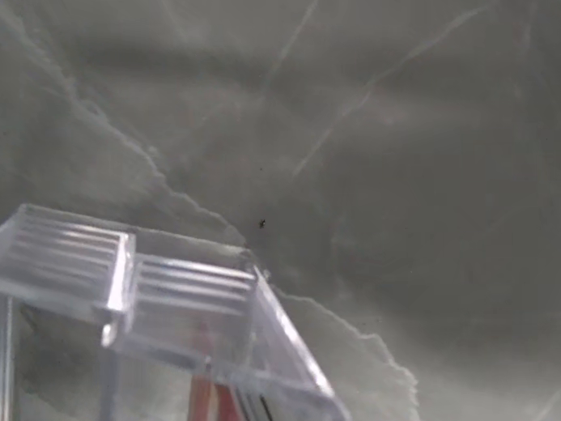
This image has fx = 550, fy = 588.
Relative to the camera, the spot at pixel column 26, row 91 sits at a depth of 13.0 centimetres.
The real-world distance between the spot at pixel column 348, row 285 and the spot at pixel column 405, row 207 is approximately 2.0 centimetres.
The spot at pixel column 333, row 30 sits 12.0 centimetres from the camera.
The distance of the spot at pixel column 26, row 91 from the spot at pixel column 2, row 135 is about 1.1 centimetres.
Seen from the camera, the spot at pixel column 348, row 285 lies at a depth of 12.4 centimetres.
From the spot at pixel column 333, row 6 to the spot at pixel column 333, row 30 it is 0.4 centimetres.
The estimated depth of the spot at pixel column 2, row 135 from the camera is 13.2 centimetres.
